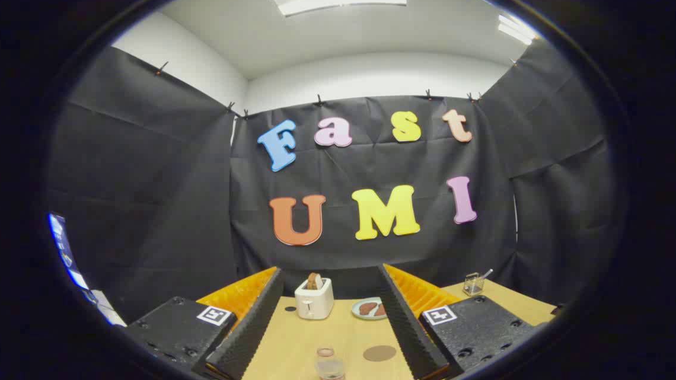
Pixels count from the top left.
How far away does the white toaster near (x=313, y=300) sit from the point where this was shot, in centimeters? The white toaster near (x=313, y=300) sits 63 centimeters from the camera.
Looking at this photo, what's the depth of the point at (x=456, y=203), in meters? The distance between the lens and the point at (x=456, y=203) is 0.97 meters.
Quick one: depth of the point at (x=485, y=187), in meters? From the viewpoint of this photo, the point at (x=485, y=187) is 0.97 meters away.
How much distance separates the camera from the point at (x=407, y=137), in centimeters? The point at (x=407, y=137) sits 113 centimeters from the camera.
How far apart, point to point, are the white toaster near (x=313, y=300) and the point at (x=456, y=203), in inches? The 3D distance between the white toaster near (x=313, y=300) and the point at (x=456, y=203) comes to 37 inches.
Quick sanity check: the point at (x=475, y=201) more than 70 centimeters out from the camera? Yes
